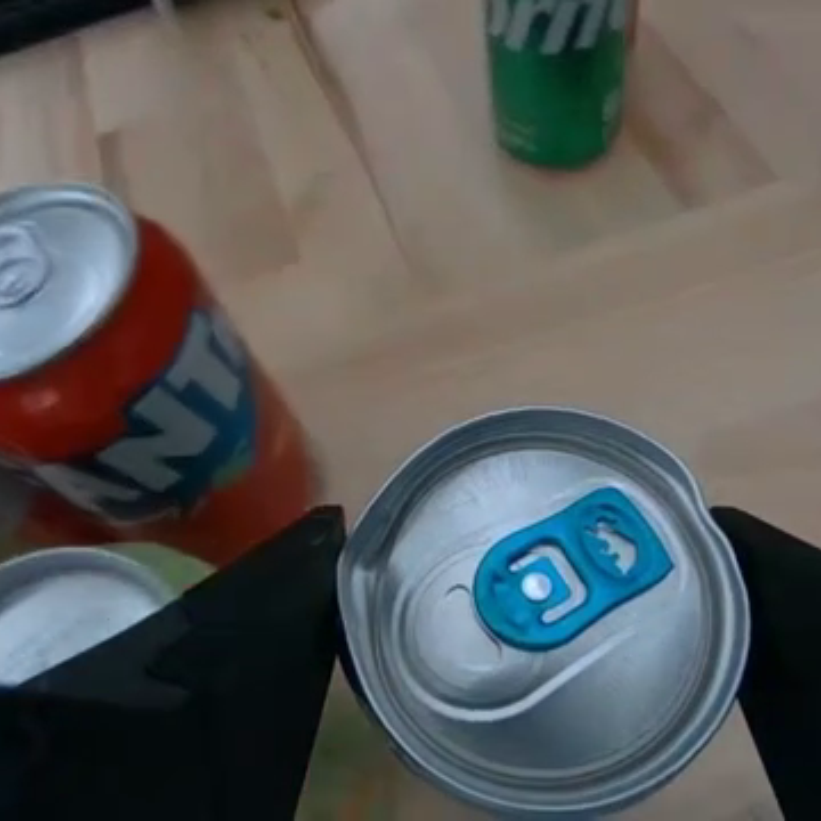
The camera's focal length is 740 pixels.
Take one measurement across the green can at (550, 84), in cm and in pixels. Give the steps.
Real span ~ 6.1 cm
Edge pixels: (491, 84), (623, 84)
Span in pixels = 623 - 491 = 132 px
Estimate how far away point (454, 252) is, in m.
0.36
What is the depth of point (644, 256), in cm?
29.2
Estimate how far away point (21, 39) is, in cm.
48.8
